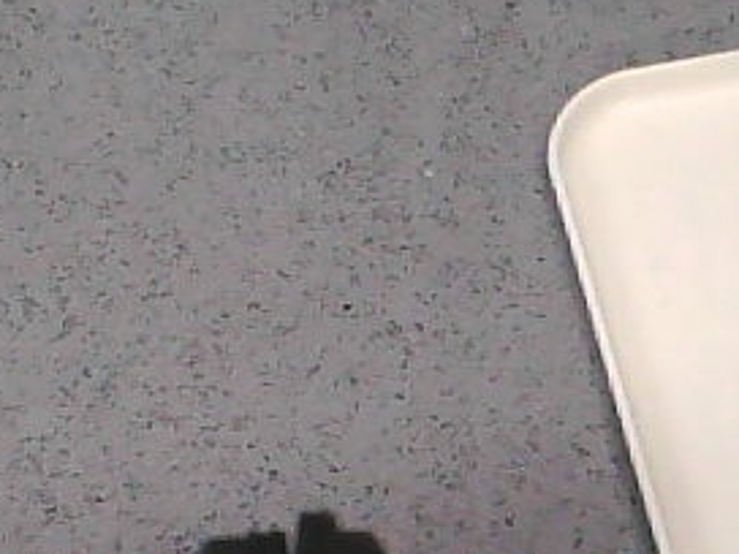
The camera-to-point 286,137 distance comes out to 18.6 inches.
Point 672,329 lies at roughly 16.9 inches from the camera.
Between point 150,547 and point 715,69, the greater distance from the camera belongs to point 715,69.
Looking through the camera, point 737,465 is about 16.0 inches away.
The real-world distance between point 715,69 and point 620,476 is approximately 5.9 inches.
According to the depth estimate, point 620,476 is 16.0 inches from the camera.
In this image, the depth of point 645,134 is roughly 18.2 inches.
